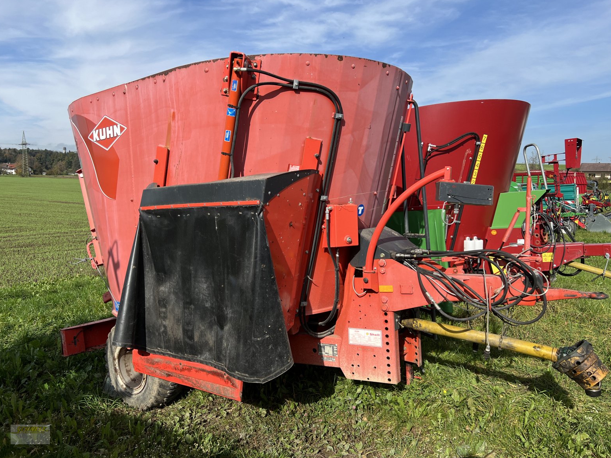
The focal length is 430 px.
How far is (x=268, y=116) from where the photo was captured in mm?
2781

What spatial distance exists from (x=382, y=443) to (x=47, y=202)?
35674 millimetres

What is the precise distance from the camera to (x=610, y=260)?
9.05 m

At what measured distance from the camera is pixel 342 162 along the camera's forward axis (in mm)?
2828

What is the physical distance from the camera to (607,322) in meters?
5.15

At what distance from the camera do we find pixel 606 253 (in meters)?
4.34

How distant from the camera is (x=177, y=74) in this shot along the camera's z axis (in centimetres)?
294

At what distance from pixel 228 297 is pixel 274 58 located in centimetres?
153

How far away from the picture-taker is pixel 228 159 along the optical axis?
282 centimetres

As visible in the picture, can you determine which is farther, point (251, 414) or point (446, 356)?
point (446, 356)

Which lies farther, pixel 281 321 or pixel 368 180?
pixel 368 180

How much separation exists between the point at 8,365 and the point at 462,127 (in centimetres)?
503

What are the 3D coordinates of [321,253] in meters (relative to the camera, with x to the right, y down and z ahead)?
(0.11, 0.16, 2.90)

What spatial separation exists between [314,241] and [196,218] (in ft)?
2.53

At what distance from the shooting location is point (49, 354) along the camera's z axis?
434cm

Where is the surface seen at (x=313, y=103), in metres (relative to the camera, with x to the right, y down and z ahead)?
(0.05, -0.80, 2.73)

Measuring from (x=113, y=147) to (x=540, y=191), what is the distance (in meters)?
4.97

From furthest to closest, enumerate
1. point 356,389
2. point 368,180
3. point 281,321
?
point 356,389, point 368,180, point 281,321

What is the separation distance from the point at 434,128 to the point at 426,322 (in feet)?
8.09

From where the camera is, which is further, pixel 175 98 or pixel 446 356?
pixel 446 356

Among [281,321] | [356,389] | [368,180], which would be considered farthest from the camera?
[356,389]

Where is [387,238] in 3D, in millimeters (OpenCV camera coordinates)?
(568, 66, 2970)

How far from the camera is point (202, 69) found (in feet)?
9.24
